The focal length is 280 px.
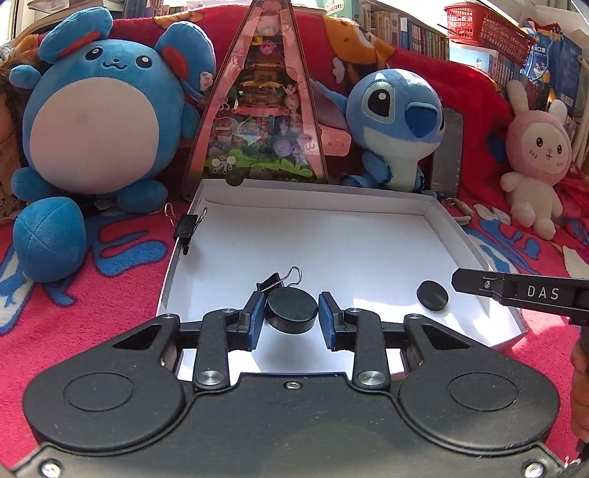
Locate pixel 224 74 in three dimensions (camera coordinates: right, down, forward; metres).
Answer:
(-0.068, -0.157, 0.237)

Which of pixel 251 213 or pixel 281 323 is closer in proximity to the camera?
pixel 281 323

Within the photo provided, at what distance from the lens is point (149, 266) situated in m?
0.221

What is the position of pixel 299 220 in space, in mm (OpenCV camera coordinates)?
(8, -12, 307)

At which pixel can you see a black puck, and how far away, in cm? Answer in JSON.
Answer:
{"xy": [293, 310], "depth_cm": 15.2}

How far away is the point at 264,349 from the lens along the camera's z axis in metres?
0.179

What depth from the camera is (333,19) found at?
31.3 cm

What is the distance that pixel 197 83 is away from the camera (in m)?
0.260

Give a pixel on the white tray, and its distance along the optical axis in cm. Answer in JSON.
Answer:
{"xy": [434, 215], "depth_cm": 33.2}

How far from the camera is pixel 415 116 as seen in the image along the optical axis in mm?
280

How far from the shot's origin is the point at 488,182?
0.447 m

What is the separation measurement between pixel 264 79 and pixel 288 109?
42mm

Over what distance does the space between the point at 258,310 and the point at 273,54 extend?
0.803 feet

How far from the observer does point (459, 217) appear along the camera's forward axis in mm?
351

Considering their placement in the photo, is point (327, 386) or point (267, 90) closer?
point (327, 386)

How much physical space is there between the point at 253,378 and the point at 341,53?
0.407 metres

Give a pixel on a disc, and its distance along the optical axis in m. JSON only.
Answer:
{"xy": [433, 295], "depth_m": 0.231}

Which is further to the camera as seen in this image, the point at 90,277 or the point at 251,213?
the point at 251,213

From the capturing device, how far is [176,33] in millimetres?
221

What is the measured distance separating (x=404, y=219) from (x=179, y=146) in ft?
0.965
